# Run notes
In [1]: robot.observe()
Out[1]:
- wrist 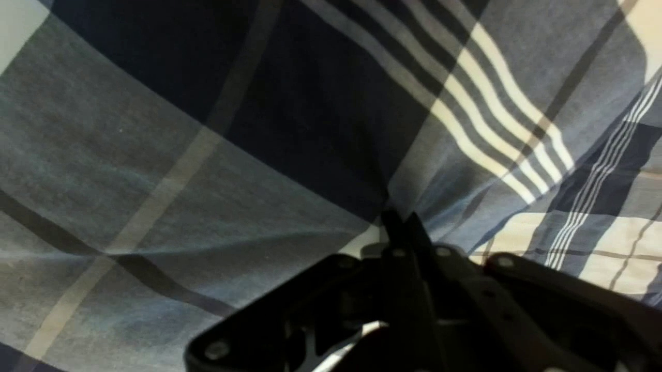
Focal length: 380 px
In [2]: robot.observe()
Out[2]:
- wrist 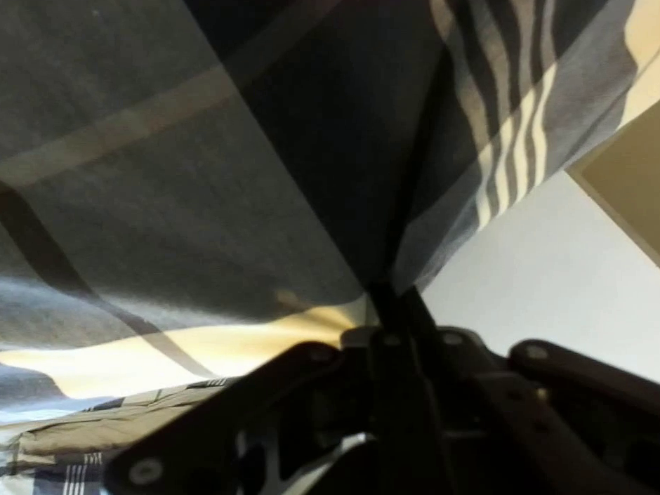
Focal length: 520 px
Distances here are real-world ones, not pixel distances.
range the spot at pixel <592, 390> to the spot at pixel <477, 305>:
1.185m.
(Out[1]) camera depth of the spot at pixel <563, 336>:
0.105m.
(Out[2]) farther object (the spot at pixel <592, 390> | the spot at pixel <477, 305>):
The spot at pixel <477, 305>.
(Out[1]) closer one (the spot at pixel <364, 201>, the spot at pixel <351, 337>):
The spot at pixel <351, 337>.
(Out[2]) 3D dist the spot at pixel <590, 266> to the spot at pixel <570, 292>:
0.069m.
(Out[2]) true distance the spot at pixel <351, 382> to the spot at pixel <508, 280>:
1.166m.
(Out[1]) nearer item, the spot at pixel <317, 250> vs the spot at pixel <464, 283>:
The spot at pixel <464, 283>.
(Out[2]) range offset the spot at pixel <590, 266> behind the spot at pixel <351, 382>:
1.005m.
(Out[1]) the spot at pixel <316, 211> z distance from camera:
0.166m.
